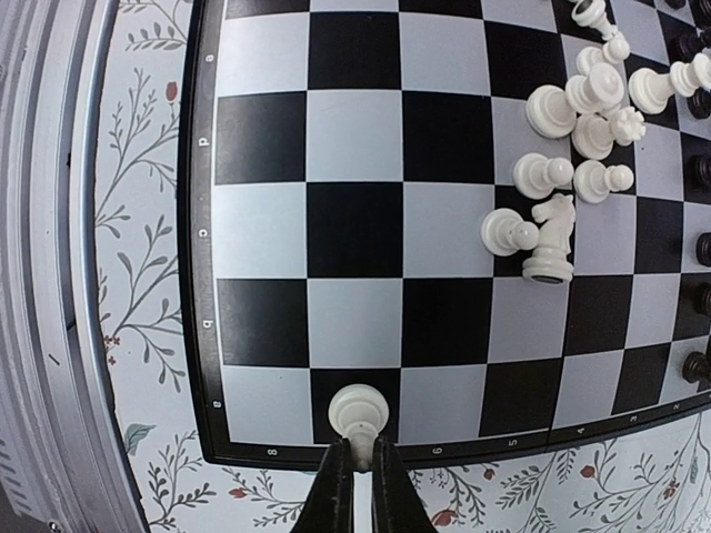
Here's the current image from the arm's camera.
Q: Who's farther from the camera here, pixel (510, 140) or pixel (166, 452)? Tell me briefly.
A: Pixel (166, 452) is the farther one.
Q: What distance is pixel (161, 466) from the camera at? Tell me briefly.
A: 14.8 centimetres from the camera.
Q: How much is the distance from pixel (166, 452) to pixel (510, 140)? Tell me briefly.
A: Approximately 19.6 centimetres.
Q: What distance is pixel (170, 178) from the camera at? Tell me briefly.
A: It's 13.5 centimetres away.
